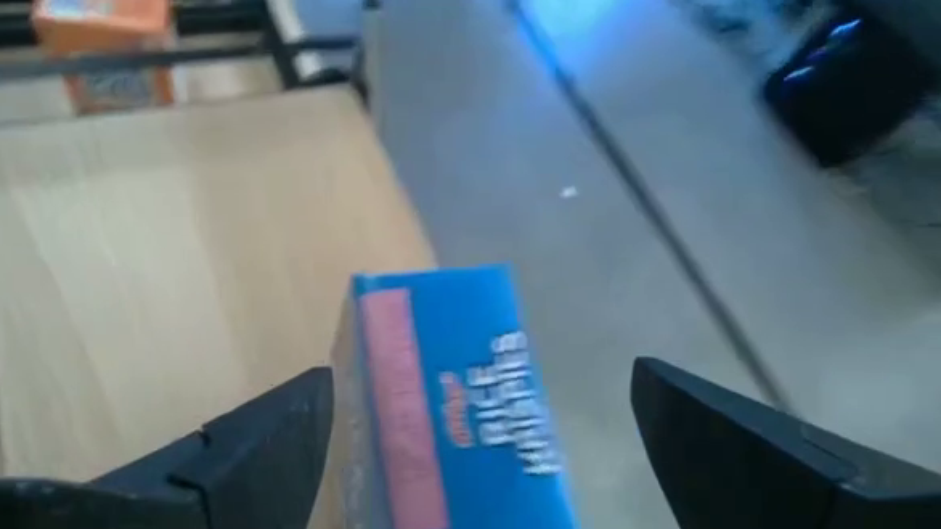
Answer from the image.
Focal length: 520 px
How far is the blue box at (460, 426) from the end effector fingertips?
~1.3 cm

